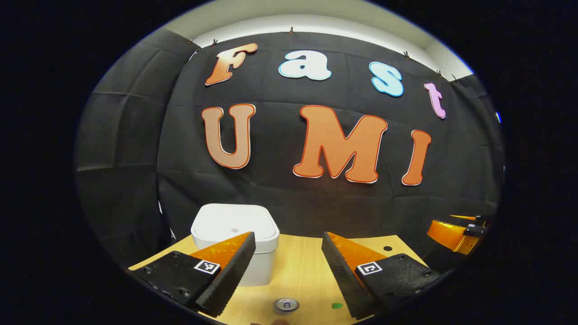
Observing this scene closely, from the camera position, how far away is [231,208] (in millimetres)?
465

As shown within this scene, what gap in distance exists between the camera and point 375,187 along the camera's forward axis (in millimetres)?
580

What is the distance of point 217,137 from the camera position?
0.663 m

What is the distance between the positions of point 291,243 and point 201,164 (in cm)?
71.2

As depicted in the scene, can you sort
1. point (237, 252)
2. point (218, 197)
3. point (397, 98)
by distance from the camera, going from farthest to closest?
point (218, 197) → point (397, 98) → point (237, 252)

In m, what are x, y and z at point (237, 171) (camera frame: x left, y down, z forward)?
(0.253, 0.039, 0.689)

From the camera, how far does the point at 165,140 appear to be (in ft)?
2.068

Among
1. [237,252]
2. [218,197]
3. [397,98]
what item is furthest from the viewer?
[218,197]

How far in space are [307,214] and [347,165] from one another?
335mm

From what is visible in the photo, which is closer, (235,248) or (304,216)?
(235,248)

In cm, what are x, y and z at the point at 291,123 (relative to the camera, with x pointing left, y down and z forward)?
(-1.1, -20.1, 58.7)

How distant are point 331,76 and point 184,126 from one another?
0.847 m

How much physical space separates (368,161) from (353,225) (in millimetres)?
398

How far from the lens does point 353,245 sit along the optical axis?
0.104m

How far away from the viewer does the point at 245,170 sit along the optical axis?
67.5cm

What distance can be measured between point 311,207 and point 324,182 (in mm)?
161

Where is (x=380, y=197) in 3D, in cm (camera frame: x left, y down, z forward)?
(-45.2, 18.1, 58.7)

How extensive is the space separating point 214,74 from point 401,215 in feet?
4.718

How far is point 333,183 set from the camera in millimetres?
610

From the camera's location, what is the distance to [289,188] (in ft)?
2.146

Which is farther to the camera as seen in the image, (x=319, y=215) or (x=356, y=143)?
(x=319, y=215)

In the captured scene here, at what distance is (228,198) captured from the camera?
0.745m
